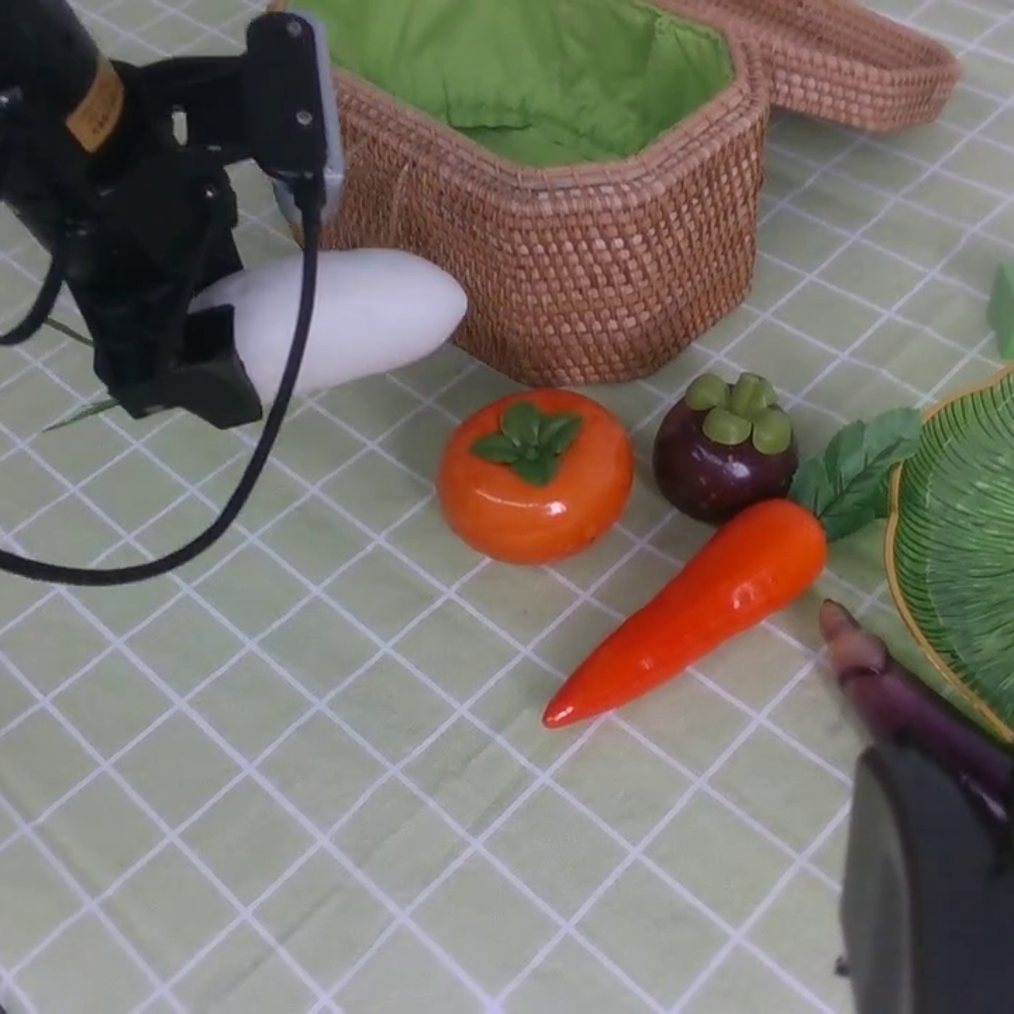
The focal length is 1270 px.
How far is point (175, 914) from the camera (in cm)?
49.9
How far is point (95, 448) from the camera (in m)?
0.670
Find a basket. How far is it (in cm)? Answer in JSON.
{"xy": [595, 251], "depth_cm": 57.7}
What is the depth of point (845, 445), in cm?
55.5
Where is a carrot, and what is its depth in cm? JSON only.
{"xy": [752, 568], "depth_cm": 52.6}
